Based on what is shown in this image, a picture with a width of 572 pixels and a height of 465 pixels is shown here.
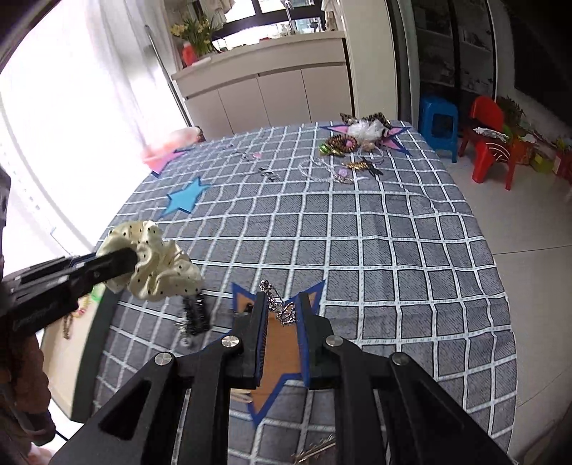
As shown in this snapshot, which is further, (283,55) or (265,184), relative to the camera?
(283,55)

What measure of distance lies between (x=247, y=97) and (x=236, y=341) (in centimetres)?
157.4

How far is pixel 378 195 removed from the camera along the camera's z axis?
11.76 inches

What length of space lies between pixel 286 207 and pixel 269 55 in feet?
4.270

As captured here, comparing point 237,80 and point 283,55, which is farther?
point 237,80

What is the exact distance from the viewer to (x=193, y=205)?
38.9cm

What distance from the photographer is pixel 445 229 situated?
0.236 m

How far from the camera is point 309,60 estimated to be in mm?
991

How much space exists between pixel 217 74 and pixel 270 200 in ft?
4.514

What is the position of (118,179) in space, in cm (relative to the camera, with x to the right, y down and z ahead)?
(-79.1, -32.1, 83.3)

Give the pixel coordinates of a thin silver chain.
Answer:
(272, 294)

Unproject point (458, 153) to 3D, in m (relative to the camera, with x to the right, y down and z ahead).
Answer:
(1.416, -0.720, 1.192)

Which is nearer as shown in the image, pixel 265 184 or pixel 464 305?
pixel 464 305

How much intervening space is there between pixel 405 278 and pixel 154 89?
1.637m

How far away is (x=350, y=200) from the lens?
305 millimetres

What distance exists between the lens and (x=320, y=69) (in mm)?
1034

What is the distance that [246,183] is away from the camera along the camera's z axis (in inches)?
15.42

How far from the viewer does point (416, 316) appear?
0.181 m
